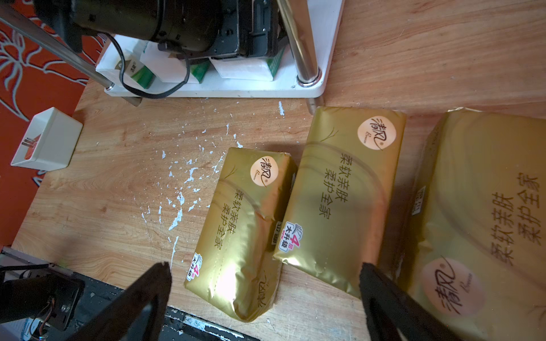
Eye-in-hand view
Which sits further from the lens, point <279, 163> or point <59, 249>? point <59, 249>
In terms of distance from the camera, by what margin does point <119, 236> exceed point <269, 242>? approximately 6.8 inches
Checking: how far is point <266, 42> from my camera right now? approximately 7.7 inches
